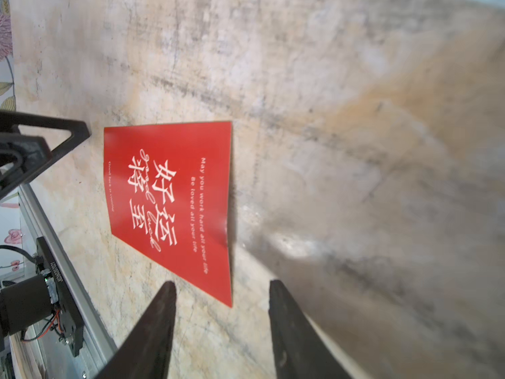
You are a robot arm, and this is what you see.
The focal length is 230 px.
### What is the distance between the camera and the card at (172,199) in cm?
13.8 cm

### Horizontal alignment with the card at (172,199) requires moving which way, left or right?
Left

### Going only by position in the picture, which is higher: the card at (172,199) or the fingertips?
The card at (172,199)

